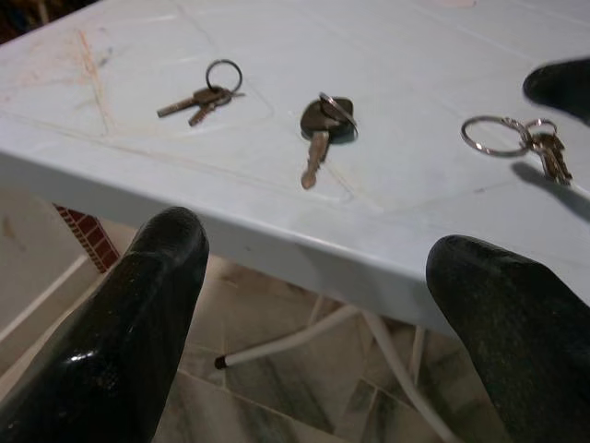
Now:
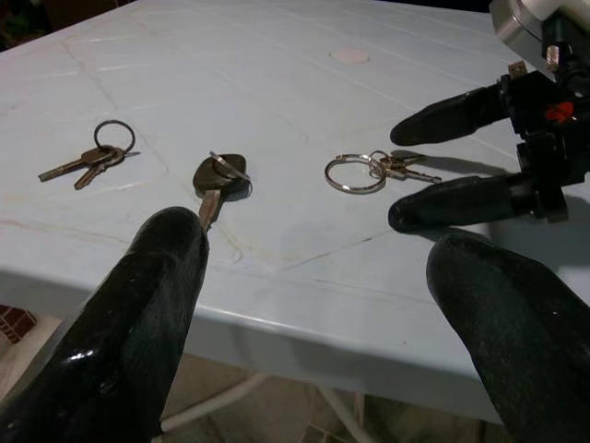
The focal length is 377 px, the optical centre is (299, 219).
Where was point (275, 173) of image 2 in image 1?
[379, 120]
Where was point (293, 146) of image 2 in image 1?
[396, 93]
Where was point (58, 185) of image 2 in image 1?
[174, 120]
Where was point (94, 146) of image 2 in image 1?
[205, 85]
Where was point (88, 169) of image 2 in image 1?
[199, 107]
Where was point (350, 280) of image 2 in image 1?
[463, 228]
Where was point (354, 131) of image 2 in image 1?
[460, 81]
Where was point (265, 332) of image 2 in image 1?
[378, 268]
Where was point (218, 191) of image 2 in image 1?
[327, 133]
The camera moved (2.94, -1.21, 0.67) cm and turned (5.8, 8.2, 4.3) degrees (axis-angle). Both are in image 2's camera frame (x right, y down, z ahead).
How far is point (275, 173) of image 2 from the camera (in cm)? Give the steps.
In image 1: (379, 120)
Lens distortion: small
Corrected for the turn = (379, 120) rotated by (-5.8, -8.2, -4.3) degrees = (317, 158)
Parallax in x = 317 - 275 = 42 px
Pixels from centre = 317 - 299 = 18 px
Depth = (focal length × move right - pixels from centre × move ahead) / parallax = (377 × 2.94 - 18 × 0.67) / 42 = (1108.38 - 12.06) / 42 = 1096.32 / 42 = 26.1 cm
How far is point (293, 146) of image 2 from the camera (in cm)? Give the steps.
In image 1: (396, 93)
Lens distortion: small
Corrected for the turn = (396, 93) rotated by (-5.8, -8.2, -4.3) degrees = (331, 132)
Parallax in x = 331 - 293 = 38 px
Pixels from centre = 331 - 299 = 32 px
Depth = (focal length × move right - pixels from centre × move ahead) / parallax = (377 × 2.94 - 32 × 0.67) / 38 = (1108.38 - 21.44) / 38 = 1086.94 / 38 = 28.6 cm
